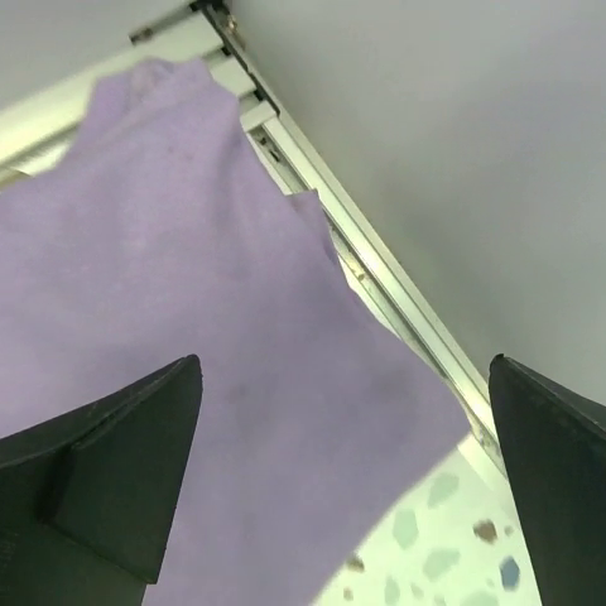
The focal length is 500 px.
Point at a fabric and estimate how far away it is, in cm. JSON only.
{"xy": [154, 251], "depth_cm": 22.8}
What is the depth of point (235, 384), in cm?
23.1
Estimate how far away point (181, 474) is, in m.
0.133
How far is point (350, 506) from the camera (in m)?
0.240
